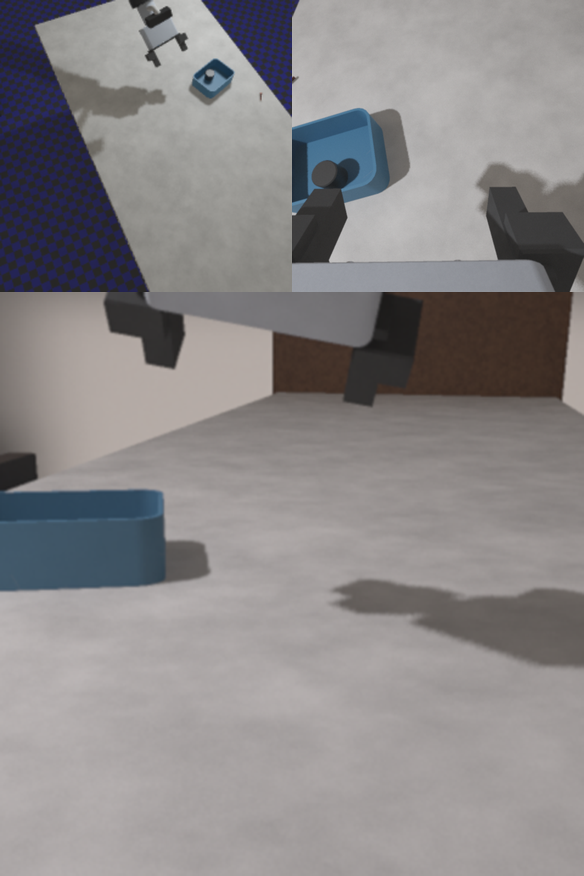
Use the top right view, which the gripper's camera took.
- the tray @ 342,149 z distance from camera: 0.278 meters.
- distance from camera to the cylinder @ 329,175: 0.241 meters.
- measured depth of the point at 496,9: 0.325 meters.
- the cylinder @ 329,175 distance from the tray @ 342,149: 0.045 meters.
- the point at 309,86 depth (from camera): 0.328 meters.
- the point at 535,46 depth from viewpoint: 0.292 meters.
